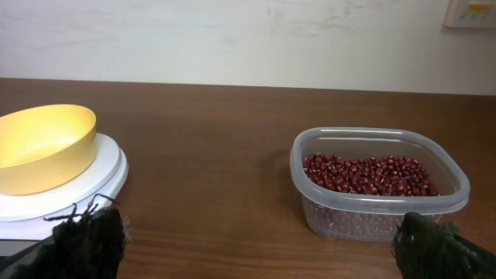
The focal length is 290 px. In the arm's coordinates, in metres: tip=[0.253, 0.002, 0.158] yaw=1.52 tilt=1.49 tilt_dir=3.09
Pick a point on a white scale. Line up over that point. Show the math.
White scale: pixel (15, 228)
Going straight down, the gripper lands: below the picture
Gap right in the picture: about -0.230 m
Gap up in the picture: about 0.115 m
Picture right, in the arm's axes = (cos(yaw), sin(yaw)) = (cos(1.52), sin(1.52)) = (0.051, 0.999)
Picture up, in the arm's axes = (-sin(yaw), cos(yaw)) = (-0.999, 0.051)
Move = gap right * picture right + gap up * picture up = -0.230 * (0.051, 0.999) + 0.115 * (-0.999, 0.051) = (-0.127, -0.224) m
New position = tip + move = (0.253, 0.002) + (-0.127, -0.224) = (0.126, -0.222) m
Distance to move = sqrt((-0.127)^2 + (-0.224)^2) = 0.257 m
Lined up already (within 0.02 m)? 0.257 >= 0.02, so no
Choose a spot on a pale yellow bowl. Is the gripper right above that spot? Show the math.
Pale yellow bowl: pixel (37, 140)
Going straight down, the gripper lands: below the picture
Gap right in the picture: about -0.270 m
Gap up in the picture: about 0.219 m
Picture right, in the arm's axes = (cos(yaw), sin(yaw)) = (cos(1.52), sin(1.52)) = (0.051, 0.999)
Picture up, in the arm's axes = (-sin(yaw), cos(yaw)) = (-0.999, 0.051)
Move = gap right * picture right + gap up * picture up = -0.270 * (0.051, 0.999) + 0.219 * (-0.999, 0.051) = (-0.233, -0.259) m
New position = tip + move = (0.253, 0.002) + (-0.233, -0.259) = (0.020, -0.257) m
Distance to move = sqrt((-0.233)^2 + (-0.259)^2) = 0.348 m
Lined up (within 0.02 m)? 0.348 >= 0.02, so no
